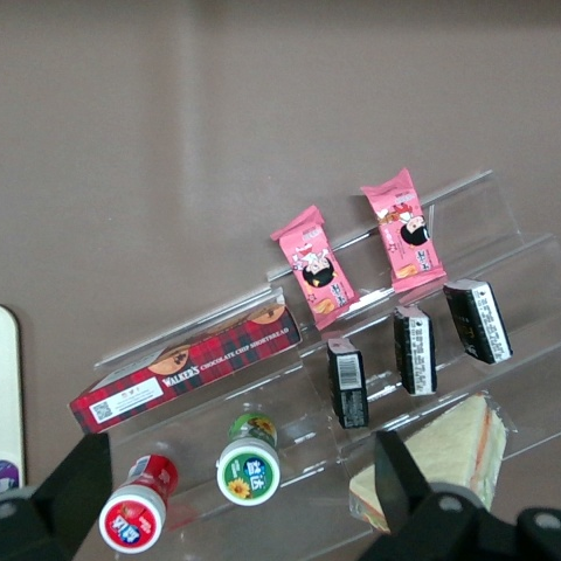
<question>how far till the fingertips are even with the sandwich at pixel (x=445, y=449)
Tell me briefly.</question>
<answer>Close to 20.1 cm.</answer>
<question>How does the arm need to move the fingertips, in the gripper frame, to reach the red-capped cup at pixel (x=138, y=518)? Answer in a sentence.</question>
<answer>The red-capped cup at pixel (x=138, y=518) is 11.1 cm left, 18.4 cm down and 21.4 cm forward.</answer>
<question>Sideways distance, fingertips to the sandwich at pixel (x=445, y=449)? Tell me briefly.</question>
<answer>About 14.9 cm right.</answer>
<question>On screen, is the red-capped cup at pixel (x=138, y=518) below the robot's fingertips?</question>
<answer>Yes.</answer>
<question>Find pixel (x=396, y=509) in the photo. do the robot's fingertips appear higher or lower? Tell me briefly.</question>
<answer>The robot's fingertips are higher in the photo.</answer>
